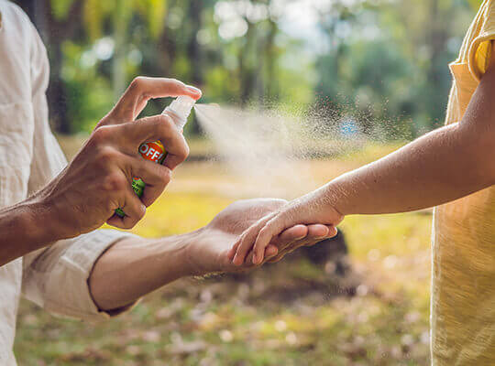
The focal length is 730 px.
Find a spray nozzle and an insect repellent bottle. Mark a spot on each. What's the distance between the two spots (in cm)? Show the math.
Spray nozzle: at (181, 110), depth: about 72.7 cm
Insect repellent bottle: at (157, 146), depth: about 68.5 cm
Difference across the image: about 4.3 cm
Depth difference = 72.7 - 68.5 = 4.2 cm
Distance = sqrt(difference across the image^2 + depth difference^2) = sqrt(4.3^2 + 4.2^2) = 6.0 cm
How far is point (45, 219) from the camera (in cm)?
69.5
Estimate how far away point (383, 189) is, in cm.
70.0
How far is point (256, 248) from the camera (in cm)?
72.2
